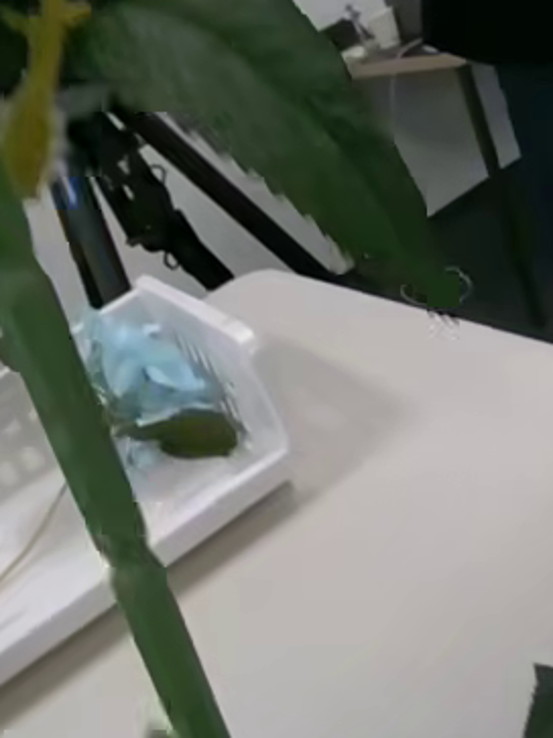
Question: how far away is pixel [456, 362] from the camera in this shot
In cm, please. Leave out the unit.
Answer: 64.6

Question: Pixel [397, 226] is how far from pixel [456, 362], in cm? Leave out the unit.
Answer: 57.4

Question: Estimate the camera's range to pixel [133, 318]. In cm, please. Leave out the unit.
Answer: 73.2

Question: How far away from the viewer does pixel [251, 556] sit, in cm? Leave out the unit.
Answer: 55.1

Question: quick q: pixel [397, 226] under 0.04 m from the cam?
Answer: No.

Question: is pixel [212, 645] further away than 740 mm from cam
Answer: No.

